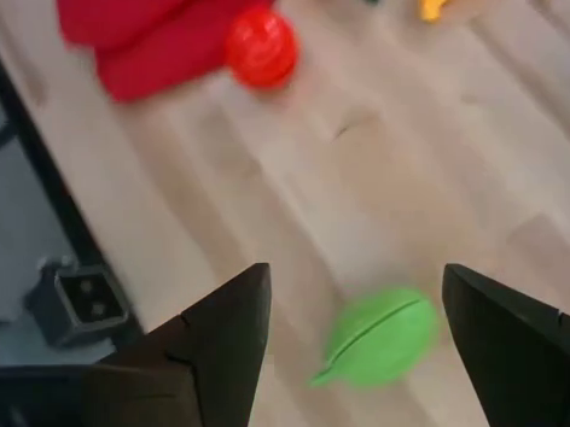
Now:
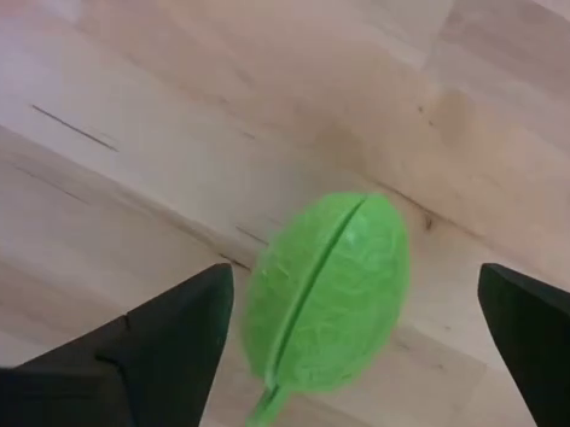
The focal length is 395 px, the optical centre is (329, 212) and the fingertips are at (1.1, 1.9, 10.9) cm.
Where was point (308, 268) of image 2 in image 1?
[373, 320]
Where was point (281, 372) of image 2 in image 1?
[337, 363]
